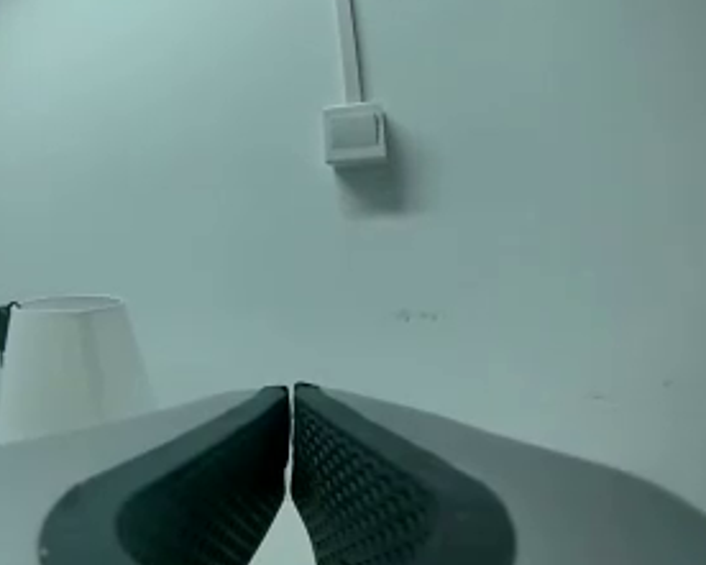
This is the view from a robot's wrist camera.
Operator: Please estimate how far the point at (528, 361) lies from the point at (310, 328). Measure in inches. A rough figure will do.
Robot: Around 13 inches.
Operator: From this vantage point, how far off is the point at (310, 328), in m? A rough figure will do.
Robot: Around 0.60 meters.
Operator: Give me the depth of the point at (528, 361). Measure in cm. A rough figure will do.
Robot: Around 56 centimeters.
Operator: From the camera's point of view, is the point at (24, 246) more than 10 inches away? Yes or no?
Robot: Yes.
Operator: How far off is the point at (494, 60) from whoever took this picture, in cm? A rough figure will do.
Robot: Around 52 centimeters.
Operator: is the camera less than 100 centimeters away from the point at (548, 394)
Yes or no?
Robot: Yes.
